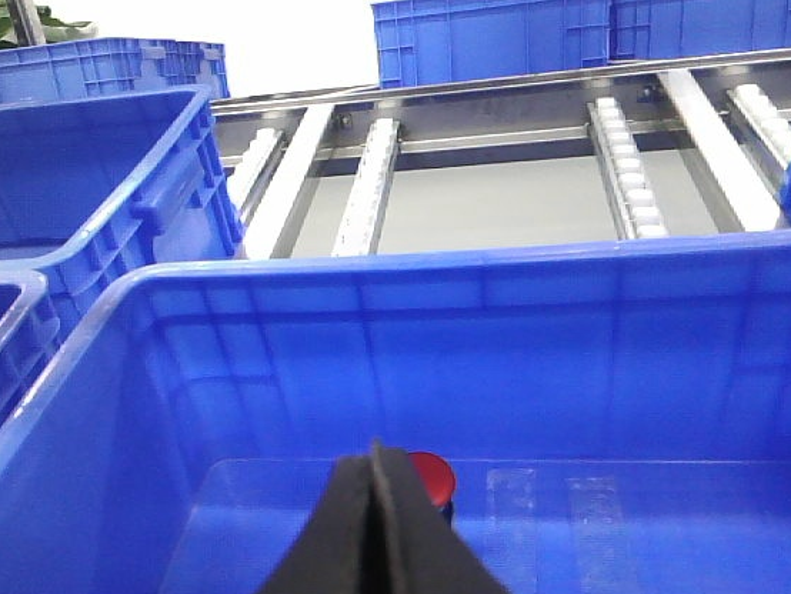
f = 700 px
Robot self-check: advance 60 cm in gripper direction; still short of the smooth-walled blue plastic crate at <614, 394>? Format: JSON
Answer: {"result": false}
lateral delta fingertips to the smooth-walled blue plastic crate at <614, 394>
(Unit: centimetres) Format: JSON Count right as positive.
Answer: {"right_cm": 14.7}
